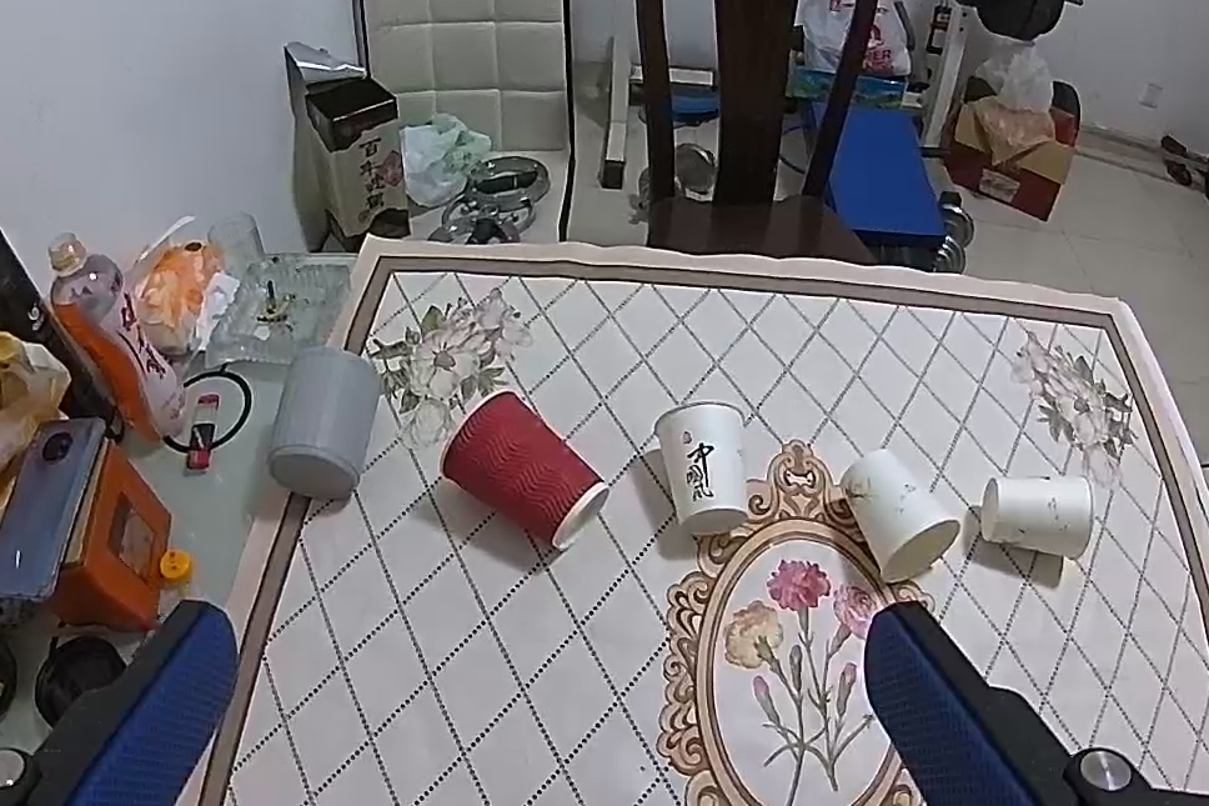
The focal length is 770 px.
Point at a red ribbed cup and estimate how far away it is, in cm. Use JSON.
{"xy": [521, 465], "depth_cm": 55.6}
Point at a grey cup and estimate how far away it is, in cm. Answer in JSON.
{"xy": [324, 420], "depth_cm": 58.6}
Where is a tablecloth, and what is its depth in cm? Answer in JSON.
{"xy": [540, 734], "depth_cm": 49.2}
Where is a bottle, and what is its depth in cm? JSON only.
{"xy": [109, 334], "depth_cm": 56.4}
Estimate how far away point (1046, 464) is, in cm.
60.5
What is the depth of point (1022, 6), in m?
1.583
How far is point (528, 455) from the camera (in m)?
0.559
